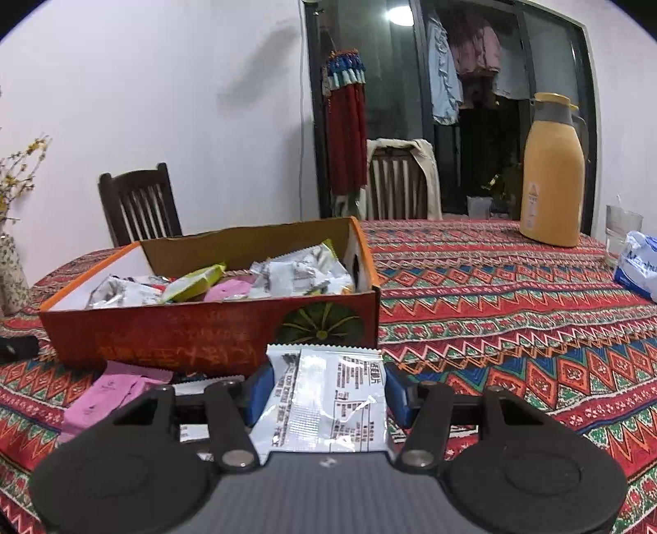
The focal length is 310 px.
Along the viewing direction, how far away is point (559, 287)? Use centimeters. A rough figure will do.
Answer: 33 centimeters.
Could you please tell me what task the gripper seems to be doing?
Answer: Sorting snack packets
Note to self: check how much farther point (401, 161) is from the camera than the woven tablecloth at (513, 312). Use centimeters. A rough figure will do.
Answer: 122 centimeters.
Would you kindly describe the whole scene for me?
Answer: A black gripper is close to a silvery packet on a dining table covered with a red patterned cloth. An open cardboard box holding wrapped packets sits just beyond it, and a yellow jug stands further back on the right. Behind the table are dark wooden chairs, a white wall and clothes hanging by a glass door.
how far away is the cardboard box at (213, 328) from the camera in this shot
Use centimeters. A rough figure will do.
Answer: 20 centimeters.
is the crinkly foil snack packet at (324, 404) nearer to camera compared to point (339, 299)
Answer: Yes.
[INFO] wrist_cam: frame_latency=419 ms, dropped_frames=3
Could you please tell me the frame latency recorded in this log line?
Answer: 419 ms
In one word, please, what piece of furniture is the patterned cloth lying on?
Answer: Table
